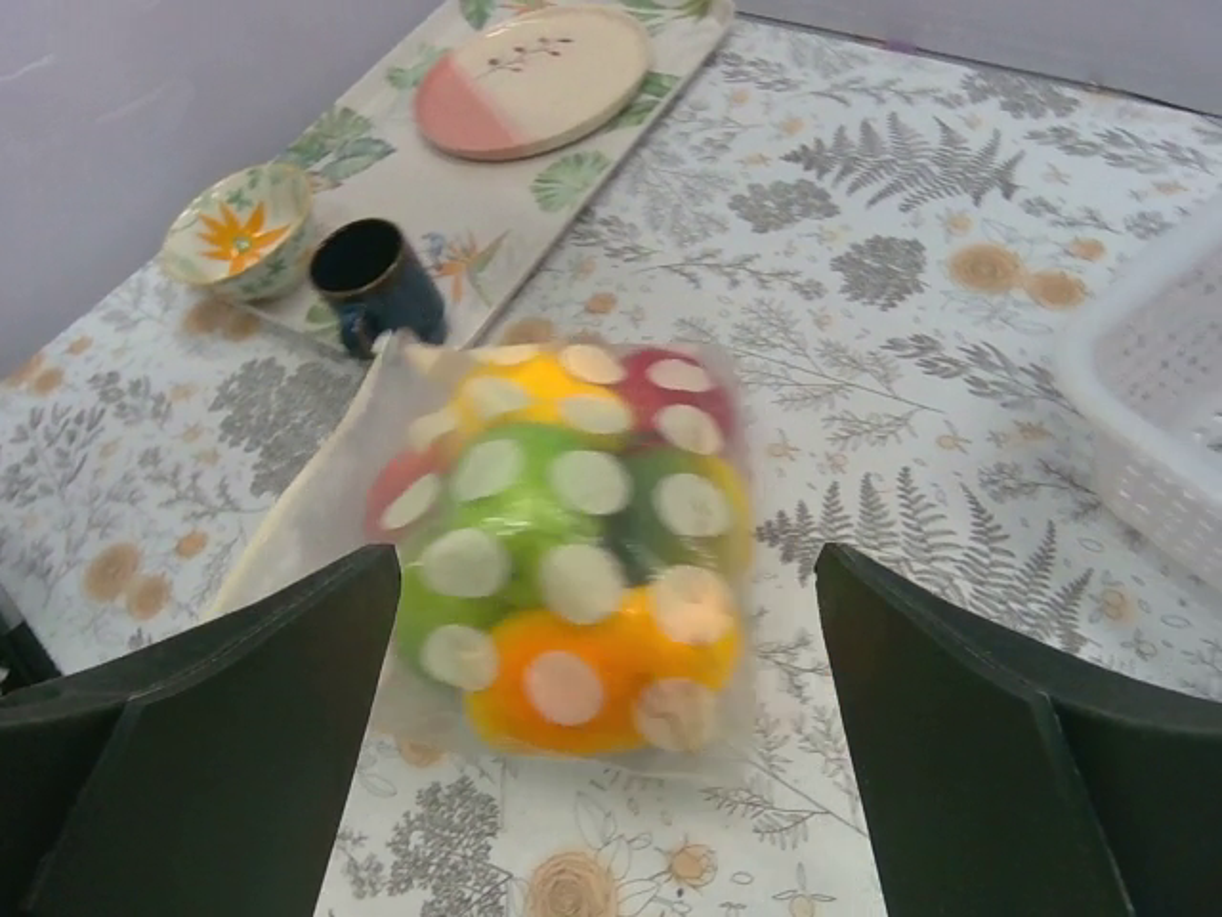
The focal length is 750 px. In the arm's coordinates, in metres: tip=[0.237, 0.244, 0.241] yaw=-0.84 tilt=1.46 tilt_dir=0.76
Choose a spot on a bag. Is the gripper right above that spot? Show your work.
Bag: pixel (558, 488)
Spot straight below the gripper: (704, 742)
Error right in the picture ≈ -0.042 m
Error up in the picture ≈ 0.079 m
Picture right, in the arm's axes = (cos(yaw), sin(yaw)) = (cos(-0.84), sin(-0.84)) = (0.667, -0.745)
Picture up, in the arm's axes = (-sin(yaw), cos(yaw)) = (0.745, 0.667)
Move = error right × picture right + error up × picture up = -0.042 × (0.667, -0.745) + 0.079 × (0.745, 0.667) = (0.031, 0.084) m
Goal = tip + move = (0.237, 0.244) + (0.031, 0.084) = (0.268, 0.328) m
Length of the move = √(0.031² + 0.084²) = 0.090 m
Lined up (within 0.02 m)? 0.090 ≥ 0.02, so no
